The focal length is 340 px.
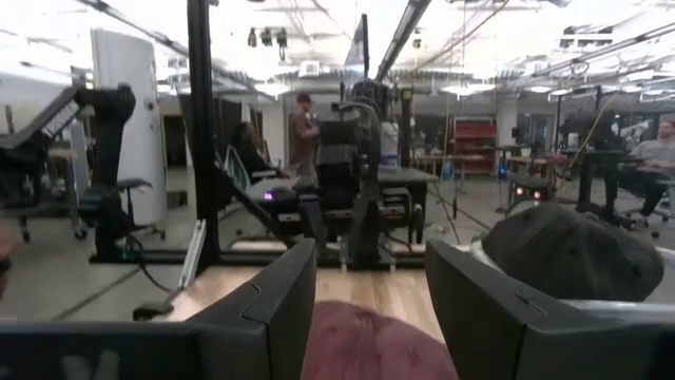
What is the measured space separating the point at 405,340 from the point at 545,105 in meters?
5.299

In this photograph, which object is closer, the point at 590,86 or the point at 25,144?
the point at 25,144

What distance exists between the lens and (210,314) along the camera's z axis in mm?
61

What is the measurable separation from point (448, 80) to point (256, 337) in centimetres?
514.6

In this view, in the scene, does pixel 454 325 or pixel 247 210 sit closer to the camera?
pixel 454 325

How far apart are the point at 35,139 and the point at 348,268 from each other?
670 millimetres

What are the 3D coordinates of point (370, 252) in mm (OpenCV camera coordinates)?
(71, 137, 769)

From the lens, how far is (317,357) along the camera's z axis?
358 mm

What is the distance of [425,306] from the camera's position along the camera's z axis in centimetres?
58.8

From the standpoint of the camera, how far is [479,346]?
73 millimetres

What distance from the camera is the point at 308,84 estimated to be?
15.609 ft

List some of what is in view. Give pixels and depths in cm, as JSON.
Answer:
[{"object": "red cabinet", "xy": [476, 143], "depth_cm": 483.0}]

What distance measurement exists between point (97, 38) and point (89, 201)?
3.722m

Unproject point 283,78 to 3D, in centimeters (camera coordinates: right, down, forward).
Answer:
(-77.3, -156.5, 475.0)

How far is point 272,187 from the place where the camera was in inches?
57.00

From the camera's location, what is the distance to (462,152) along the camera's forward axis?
485.0 cm

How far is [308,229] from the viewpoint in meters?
0.452

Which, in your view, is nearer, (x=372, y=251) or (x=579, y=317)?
(x=579, y=317)
